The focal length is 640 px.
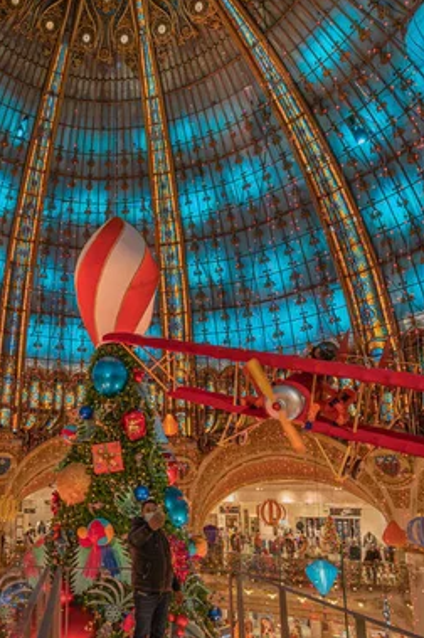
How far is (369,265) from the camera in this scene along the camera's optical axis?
23.8 meters

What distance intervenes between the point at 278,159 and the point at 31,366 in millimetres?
13164

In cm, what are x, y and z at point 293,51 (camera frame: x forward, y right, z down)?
(2353, 280, -929)

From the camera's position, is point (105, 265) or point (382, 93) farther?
point (382, 93)

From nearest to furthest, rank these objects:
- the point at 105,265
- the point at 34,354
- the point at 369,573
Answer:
the point at 105,265, the point at 369,573, the point at 34,354

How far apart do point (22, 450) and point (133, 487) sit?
18516mm

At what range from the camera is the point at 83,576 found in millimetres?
7499

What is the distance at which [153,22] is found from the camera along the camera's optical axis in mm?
24084

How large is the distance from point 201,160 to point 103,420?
784 inches

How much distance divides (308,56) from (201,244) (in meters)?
8.18

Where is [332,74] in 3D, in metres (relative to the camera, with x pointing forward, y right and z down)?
(23.06, 4.07, -8.29)

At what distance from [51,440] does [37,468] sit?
1272 millimetres

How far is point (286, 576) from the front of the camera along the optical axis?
72.7 ft

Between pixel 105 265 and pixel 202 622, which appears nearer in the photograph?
pixel 202 622

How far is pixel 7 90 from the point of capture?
82.3ft

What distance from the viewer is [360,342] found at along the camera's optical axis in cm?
2399

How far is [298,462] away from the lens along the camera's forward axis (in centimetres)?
2493

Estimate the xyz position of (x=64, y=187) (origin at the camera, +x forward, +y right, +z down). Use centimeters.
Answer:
(2756, -629, -556)

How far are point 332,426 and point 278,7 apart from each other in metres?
18.5

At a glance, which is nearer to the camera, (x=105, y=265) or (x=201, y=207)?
(x=105, y=265)

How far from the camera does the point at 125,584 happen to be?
751 centimetres

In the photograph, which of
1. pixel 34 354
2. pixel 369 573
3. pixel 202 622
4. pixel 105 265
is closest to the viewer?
pixel 202 622

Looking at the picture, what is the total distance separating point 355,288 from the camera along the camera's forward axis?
24227 millimetres
